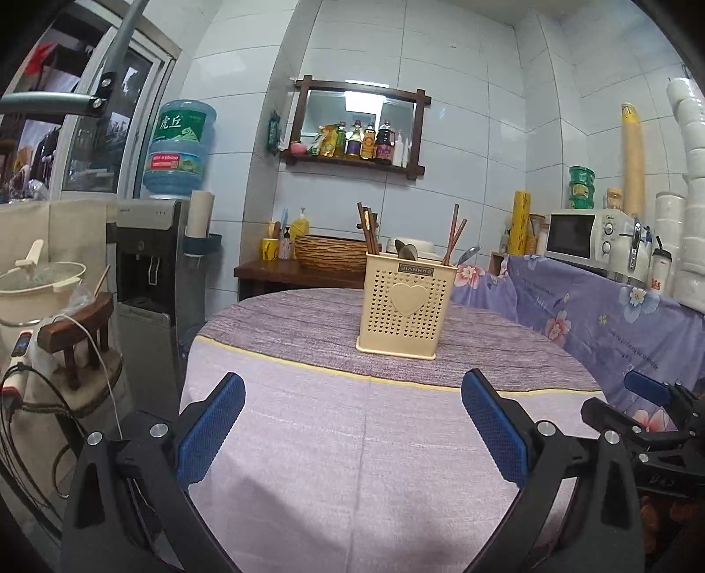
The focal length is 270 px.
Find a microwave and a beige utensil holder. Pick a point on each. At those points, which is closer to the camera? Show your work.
Microwave: at (581, 235), depth ≈ 81.5 cm
Beige utensil holder: at (407, 295), depth ≈ 39.9 cm
Comparison: 39.9 < 81.5
Answer: beige utensil holder
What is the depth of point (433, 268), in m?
0.386
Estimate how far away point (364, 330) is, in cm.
42.2
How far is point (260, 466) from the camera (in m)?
0.179
